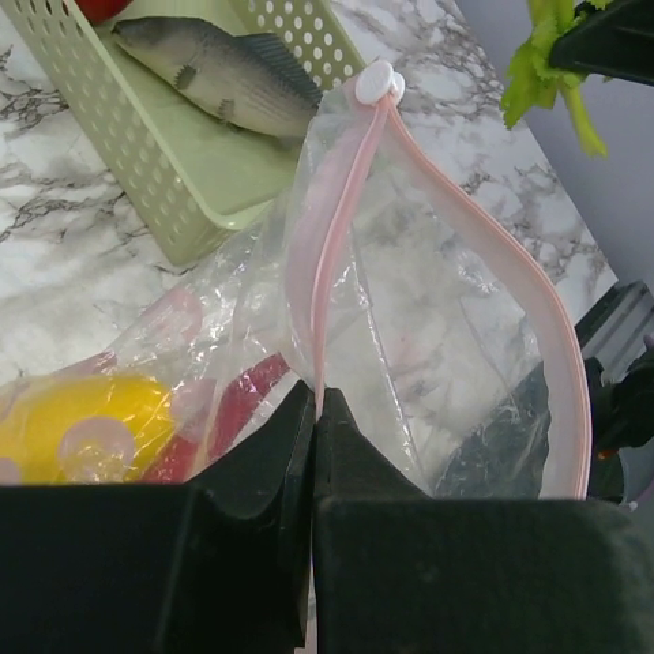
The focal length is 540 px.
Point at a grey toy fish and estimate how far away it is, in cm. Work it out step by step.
Location: (245, 81)
Opposite edges: (202, 108), (227, 33)
Size in pixels = √((227 − 202)² + (108 − 33)²) = 79 px
Actual size ≈ 5.9 cm
Distance = focal length × actual size ÷ size in pixels = 540 × 5.9 ÷ 79 = 40.3 cm
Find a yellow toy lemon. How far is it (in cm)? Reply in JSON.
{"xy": [15, 435], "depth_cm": 25.0}
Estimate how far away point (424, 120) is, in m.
0.595
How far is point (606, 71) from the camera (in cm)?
31.4
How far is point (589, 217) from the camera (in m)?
0.759
